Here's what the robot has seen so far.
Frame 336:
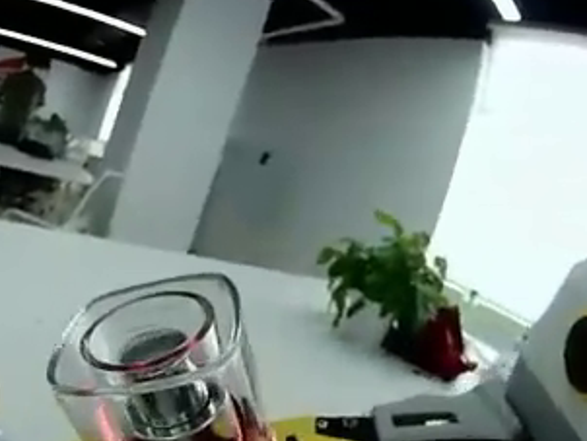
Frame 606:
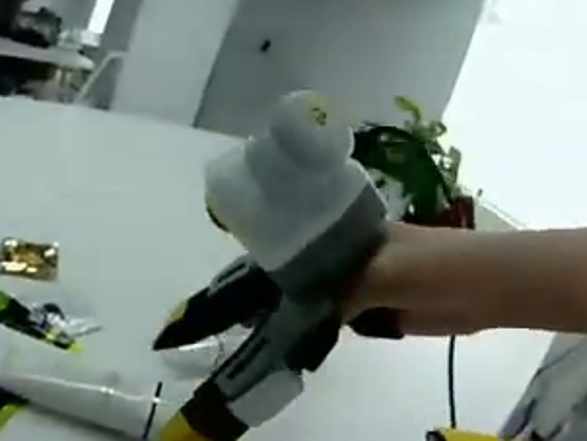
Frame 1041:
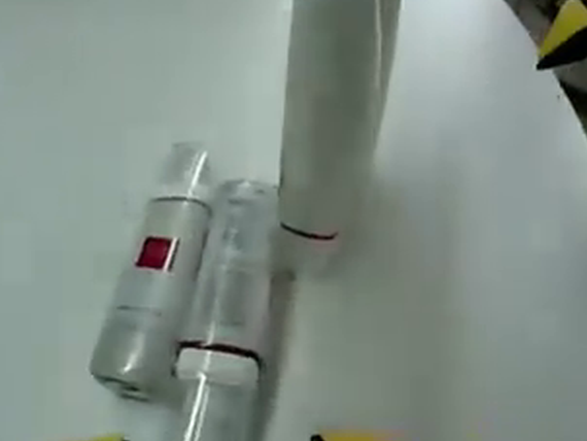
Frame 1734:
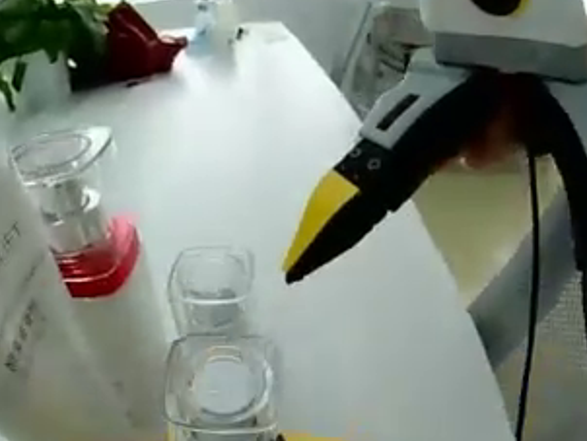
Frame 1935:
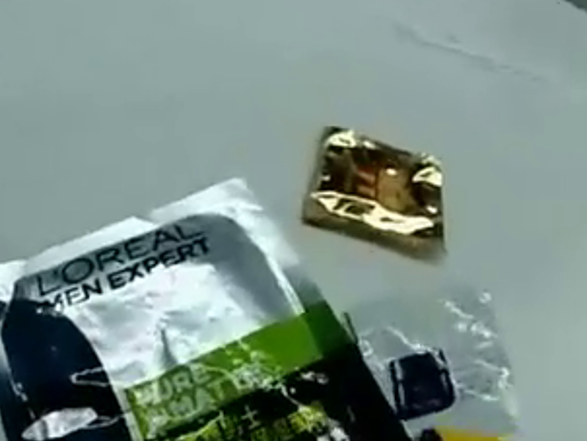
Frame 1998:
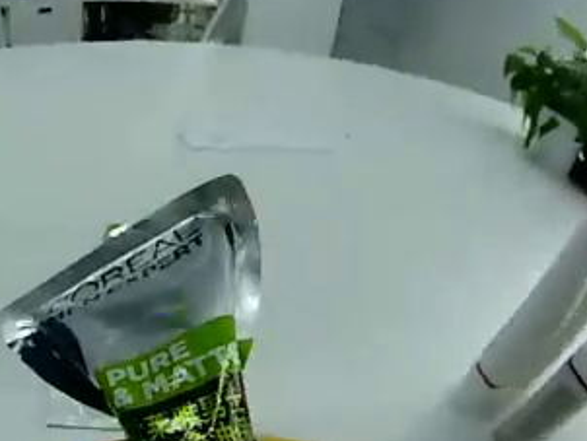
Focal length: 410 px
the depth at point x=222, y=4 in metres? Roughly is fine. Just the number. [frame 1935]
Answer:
0.3
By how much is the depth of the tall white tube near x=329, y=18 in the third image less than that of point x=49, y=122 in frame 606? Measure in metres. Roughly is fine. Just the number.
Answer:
0.7
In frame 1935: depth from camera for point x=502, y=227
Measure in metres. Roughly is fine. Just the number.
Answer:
0.2
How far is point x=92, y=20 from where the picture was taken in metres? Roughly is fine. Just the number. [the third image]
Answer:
0.4
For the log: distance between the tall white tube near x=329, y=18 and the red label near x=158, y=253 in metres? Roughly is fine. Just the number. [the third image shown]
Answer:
0.1
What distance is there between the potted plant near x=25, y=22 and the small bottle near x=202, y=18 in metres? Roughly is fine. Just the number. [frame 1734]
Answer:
0.6
